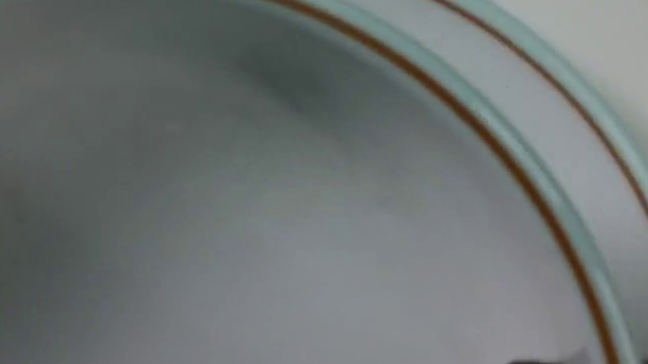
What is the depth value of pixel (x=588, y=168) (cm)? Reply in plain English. From the viewpoint of this photo, pixel (x=588, y=168) is 19.6 cm away.
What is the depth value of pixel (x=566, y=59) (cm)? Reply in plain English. From the viewpoint of this photo, pixel (x=566, y=59) is 20.4 cm away.
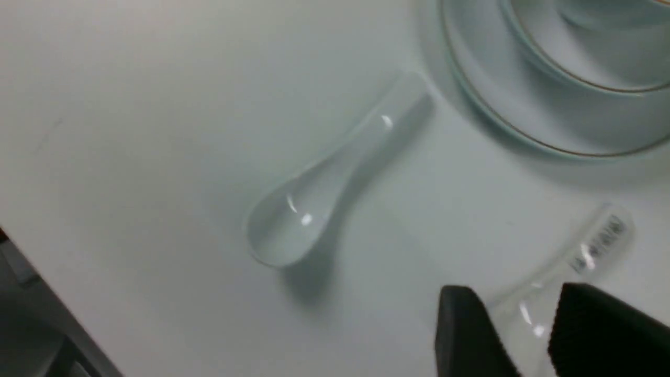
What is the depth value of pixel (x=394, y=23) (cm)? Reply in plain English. From the viewpoint of this photo, pixel (x=394, y=23) is 29.3 cm away.
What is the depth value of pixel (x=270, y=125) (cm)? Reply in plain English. From the viewpoint of this photo, pixel (x=270, y=125) is 28.7 cm away.
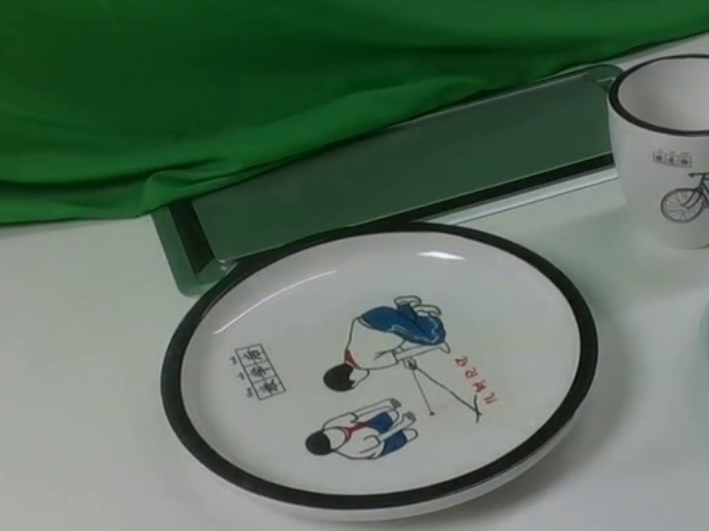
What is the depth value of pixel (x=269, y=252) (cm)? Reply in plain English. From the viewpoint of this photo, pixel (x=269, y=252) is 58.8 cm away.
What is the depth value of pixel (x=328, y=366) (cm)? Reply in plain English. From the viewpoint of this photo, pixel (x=328, y=366) is 54.1 cm away.
